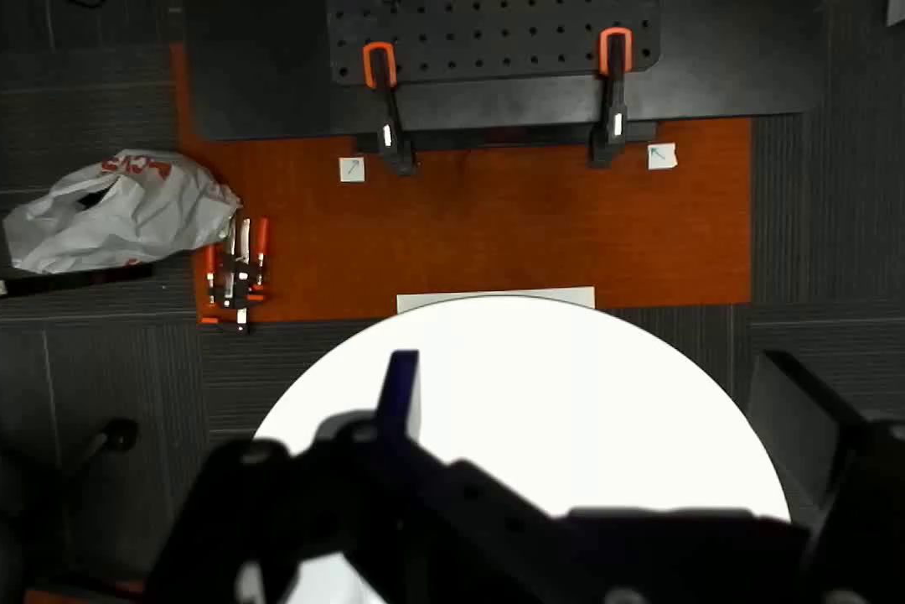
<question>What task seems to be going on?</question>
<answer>Unclear; perhaps setting up a workspace</answer>
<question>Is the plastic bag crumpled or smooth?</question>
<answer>The plastic bag is crumpled.</answer>
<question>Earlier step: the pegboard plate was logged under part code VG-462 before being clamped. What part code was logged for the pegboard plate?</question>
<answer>The pegboard plate was logged under part code VG-462.</answer>
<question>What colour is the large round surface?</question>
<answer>The large round surface is white.</answer>
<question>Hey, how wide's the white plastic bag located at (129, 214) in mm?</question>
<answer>214</answer>
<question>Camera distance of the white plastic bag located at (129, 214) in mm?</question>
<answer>1121</answer>
